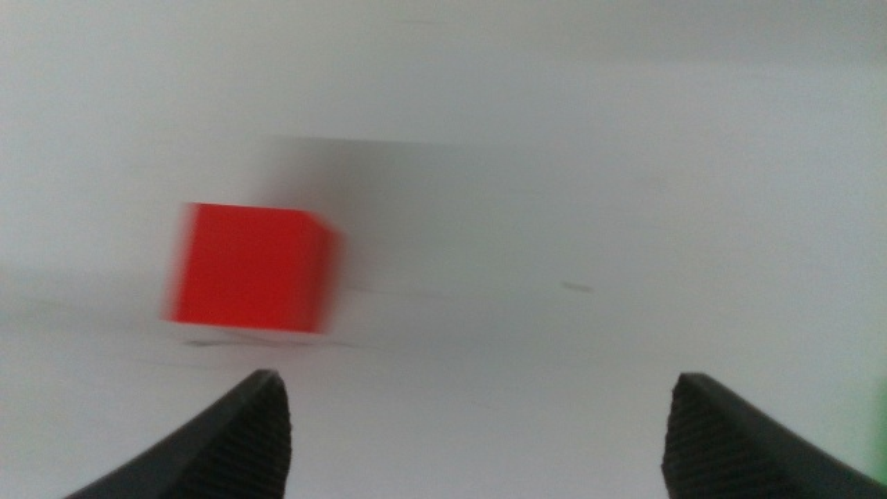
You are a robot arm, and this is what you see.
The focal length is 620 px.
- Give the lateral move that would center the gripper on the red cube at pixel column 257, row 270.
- left 7.7 centimeters
